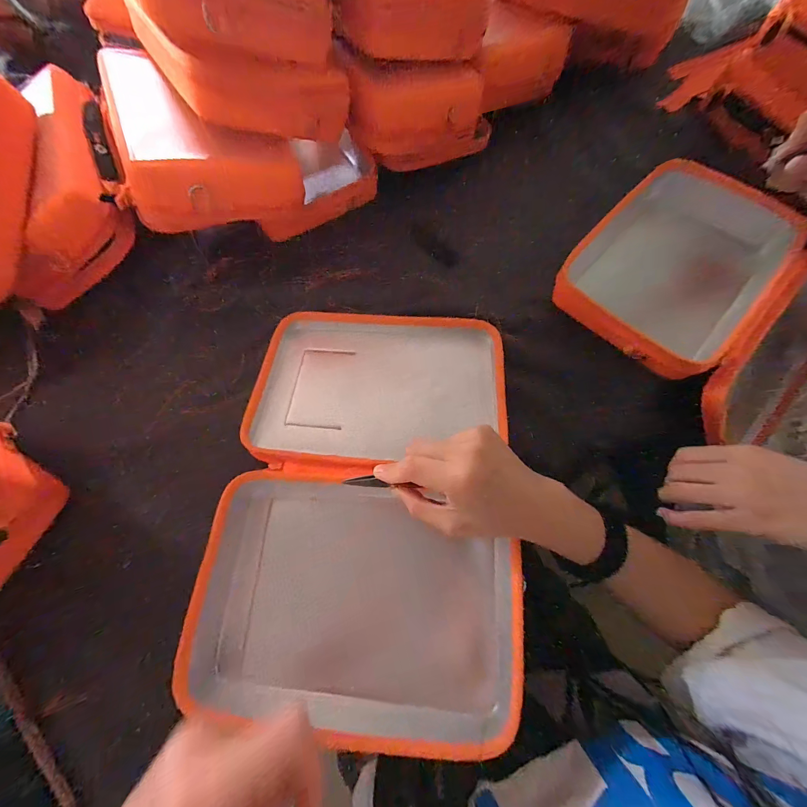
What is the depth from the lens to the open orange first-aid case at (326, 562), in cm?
37.2
